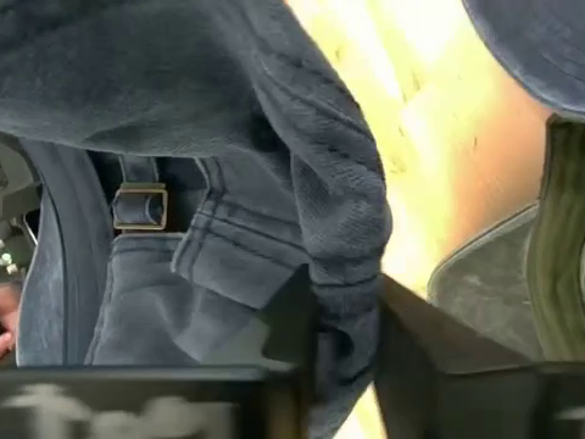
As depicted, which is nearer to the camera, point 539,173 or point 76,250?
point 76,250

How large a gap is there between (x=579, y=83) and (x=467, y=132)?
13.9 centimetres

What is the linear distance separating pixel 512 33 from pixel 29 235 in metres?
0.303

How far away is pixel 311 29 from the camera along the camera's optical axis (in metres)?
0.441

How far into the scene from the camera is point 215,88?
11.3 cm

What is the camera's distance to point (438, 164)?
0.318 metres

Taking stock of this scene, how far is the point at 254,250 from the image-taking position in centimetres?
13.0

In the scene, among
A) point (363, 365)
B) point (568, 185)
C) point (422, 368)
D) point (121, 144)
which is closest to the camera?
point (422, 368)

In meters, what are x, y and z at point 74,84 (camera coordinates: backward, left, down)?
(-0.109, 0.059, -0.036)

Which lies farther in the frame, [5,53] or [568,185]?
[568,185]

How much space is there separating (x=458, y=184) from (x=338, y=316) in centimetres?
25.4

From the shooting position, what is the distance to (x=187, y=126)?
0.389 feet

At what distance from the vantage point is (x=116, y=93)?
0.368 ft

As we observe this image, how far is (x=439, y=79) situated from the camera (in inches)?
12.33

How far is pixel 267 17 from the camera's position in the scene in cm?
8.9

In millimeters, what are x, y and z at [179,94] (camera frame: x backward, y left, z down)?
(-114, 32, -36)

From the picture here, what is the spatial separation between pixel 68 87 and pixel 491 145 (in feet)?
0.880
